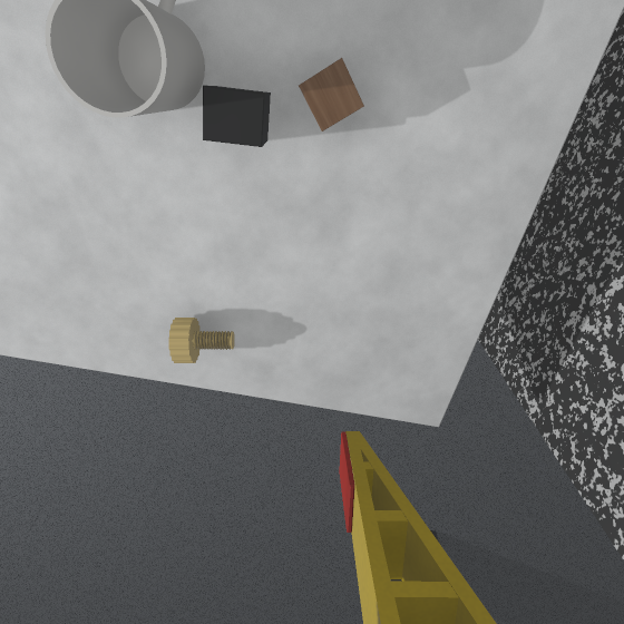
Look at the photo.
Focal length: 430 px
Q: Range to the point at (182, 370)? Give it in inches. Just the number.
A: 19.7
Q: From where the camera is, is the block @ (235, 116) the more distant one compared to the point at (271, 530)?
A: No
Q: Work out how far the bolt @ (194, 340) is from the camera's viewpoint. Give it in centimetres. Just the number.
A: 44.7
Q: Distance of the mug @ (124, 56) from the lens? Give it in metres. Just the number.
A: 0.355
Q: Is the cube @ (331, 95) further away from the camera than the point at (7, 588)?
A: No
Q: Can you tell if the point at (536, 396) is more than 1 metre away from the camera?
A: No
